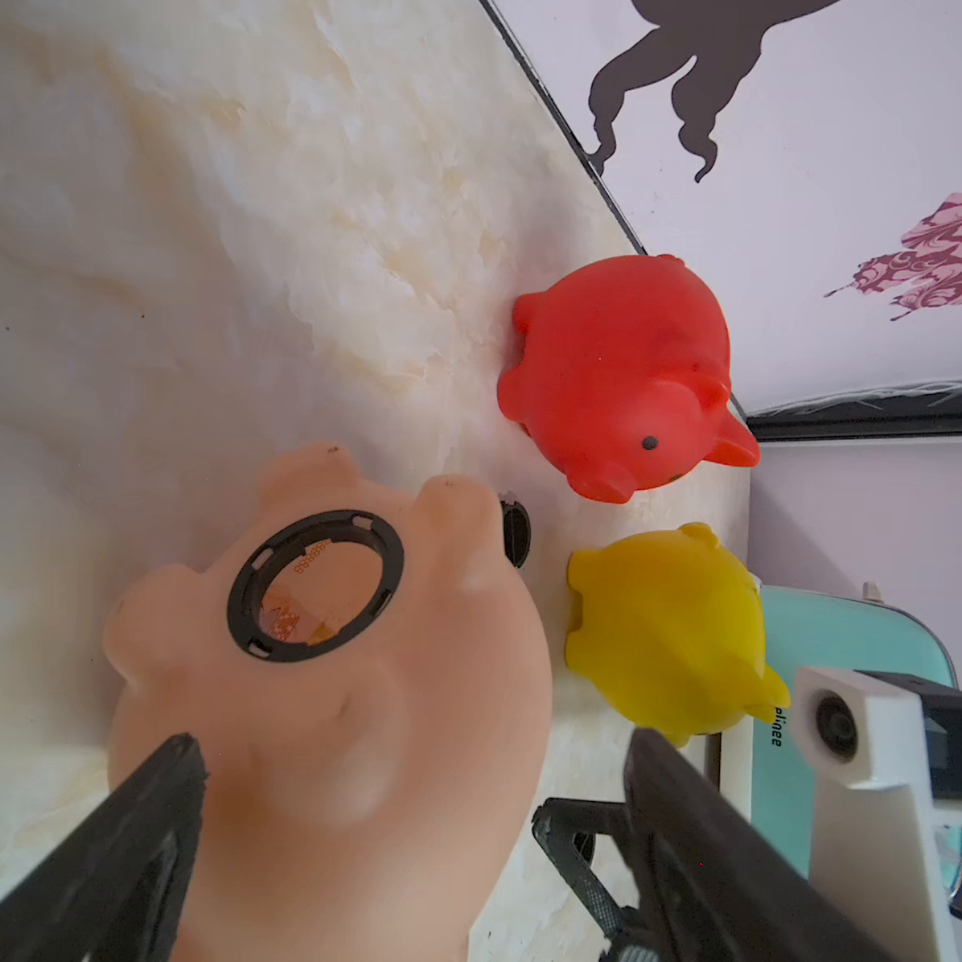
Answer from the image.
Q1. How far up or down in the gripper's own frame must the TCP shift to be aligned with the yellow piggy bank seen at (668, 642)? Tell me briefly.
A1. The gripper should go 5.2 inches down.

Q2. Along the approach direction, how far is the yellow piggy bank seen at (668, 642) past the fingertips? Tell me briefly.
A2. Around 6.4 inches forward.

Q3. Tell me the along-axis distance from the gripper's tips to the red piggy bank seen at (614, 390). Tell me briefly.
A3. 6.7 inches in the pointing direction.

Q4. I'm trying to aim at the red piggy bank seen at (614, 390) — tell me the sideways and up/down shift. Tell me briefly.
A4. 3.7 inches right and 0.1 inches up.

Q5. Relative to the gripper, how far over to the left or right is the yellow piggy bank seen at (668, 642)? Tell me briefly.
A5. Close to 5.7 inches right.

